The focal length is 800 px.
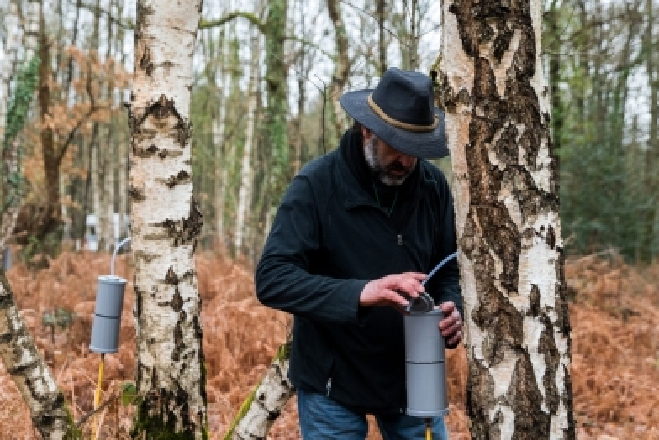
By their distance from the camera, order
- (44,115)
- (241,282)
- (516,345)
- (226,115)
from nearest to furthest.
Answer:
(516,345) < (241,282) < (44,115) < (226,115)

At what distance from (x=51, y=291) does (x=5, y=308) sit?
23.5ft

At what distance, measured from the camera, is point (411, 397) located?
8.91ft

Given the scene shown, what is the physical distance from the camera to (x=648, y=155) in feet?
79.3

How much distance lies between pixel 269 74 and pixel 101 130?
16.4 meters

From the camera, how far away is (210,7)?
22480 mm

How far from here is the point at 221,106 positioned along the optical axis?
80.6ft

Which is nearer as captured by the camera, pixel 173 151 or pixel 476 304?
pixel 476 304

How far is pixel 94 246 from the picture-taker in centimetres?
1904

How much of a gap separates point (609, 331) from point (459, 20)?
26.9 feet

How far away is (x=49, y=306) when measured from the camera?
9.56 m

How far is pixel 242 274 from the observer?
10.7 m

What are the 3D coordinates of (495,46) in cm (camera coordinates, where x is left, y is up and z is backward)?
(-47, 50, -237)

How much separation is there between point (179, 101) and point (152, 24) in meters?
0.35

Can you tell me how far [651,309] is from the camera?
1287 cm

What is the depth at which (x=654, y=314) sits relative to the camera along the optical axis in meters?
12.6

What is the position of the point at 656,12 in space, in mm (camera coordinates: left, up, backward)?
(-7349, 4674, -19022)

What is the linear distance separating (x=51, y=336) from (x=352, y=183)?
6197 millimetres

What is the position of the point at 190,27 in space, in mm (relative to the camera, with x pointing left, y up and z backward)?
(613, 849, -3541)

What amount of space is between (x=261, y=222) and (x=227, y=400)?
14.0m

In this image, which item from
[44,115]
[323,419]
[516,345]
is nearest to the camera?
[516,345]

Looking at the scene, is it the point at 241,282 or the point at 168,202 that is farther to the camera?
the point at 241,282

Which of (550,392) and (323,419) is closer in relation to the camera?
(550,392)
